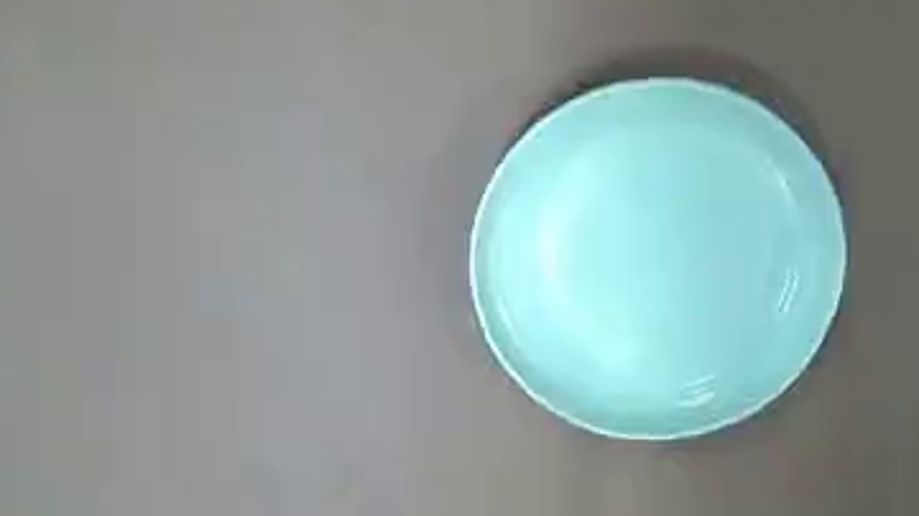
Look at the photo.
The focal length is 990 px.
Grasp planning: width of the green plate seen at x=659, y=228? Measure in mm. 199
